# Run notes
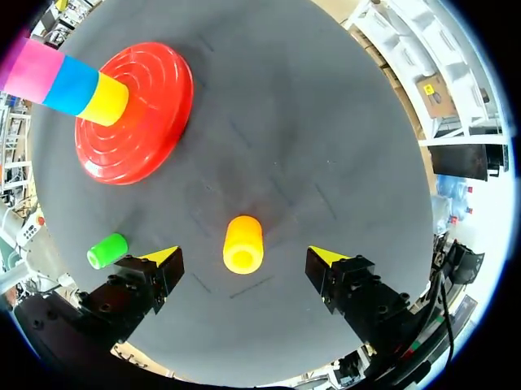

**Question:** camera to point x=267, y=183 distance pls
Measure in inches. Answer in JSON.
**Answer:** {"answer_in": 6.1}

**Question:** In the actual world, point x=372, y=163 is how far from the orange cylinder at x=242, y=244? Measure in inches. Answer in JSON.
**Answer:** {"answer_in": 6.2}

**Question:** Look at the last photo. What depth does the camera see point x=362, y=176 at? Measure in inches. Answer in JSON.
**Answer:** {"answer_in": 6.0}

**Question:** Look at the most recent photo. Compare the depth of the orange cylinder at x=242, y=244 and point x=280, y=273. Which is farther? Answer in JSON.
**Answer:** {"answer": "point x=280, y=273"}

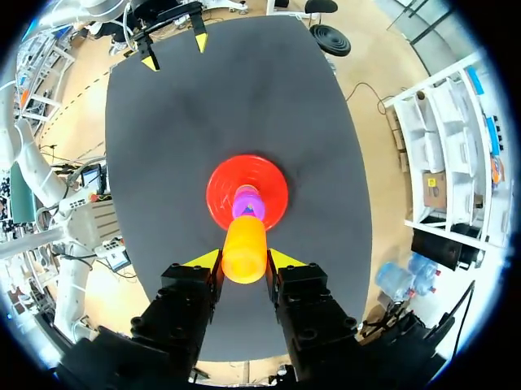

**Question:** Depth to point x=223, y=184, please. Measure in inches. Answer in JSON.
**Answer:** {"answer_in": 13.6}

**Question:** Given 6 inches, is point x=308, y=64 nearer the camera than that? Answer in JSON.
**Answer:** {"answer": false}

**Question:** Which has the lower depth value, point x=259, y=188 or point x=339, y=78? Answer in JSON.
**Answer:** {"answer": "point x=259, y=188"}

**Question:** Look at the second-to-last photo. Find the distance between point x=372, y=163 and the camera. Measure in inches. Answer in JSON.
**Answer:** {"answer_in": 5.9}

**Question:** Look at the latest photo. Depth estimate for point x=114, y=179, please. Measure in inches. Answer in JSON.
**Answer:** {"answer_in": 14.6}

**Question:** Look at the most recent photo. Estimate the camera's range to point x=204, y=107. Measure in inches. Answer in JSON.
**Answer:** {"answer_in": 14.2}

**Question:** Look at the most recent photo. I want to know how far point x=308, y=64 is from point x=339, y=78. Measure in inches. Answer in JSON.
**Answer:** {"answer_in": 43.0}

